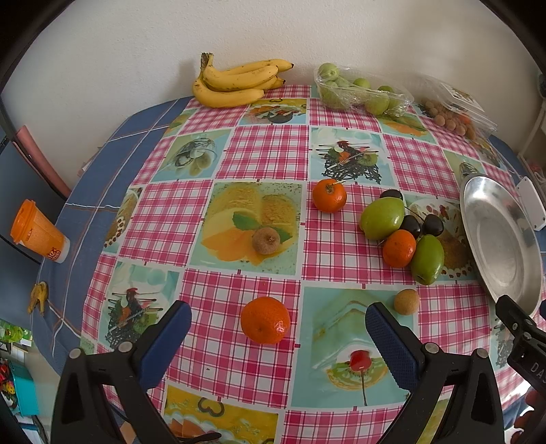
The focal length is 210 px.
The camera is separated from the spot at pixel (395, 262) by 17.1 cm.
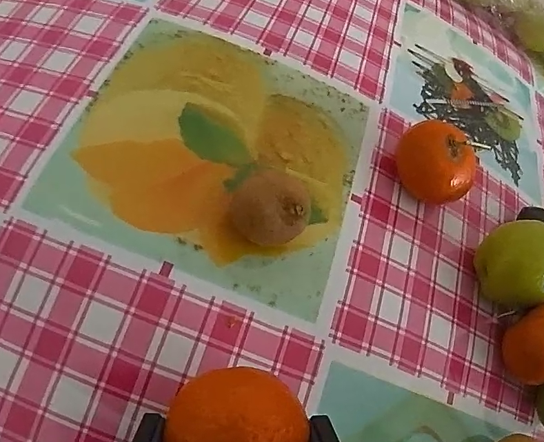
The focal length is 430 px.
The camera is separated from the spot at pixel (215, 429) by 8.9 cm.
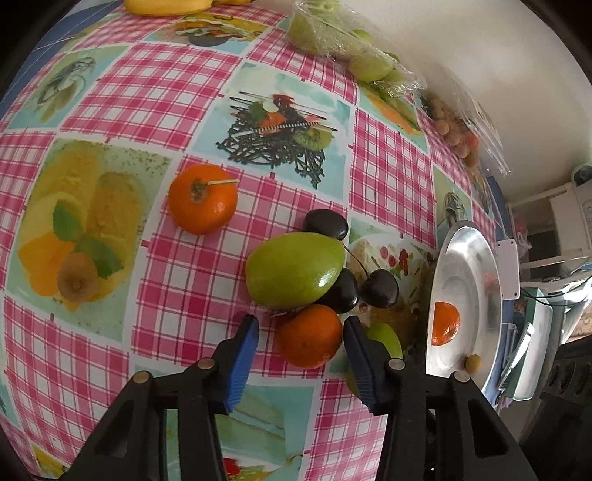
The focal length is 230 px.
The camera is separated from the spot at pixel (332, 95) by 17.8 cm.
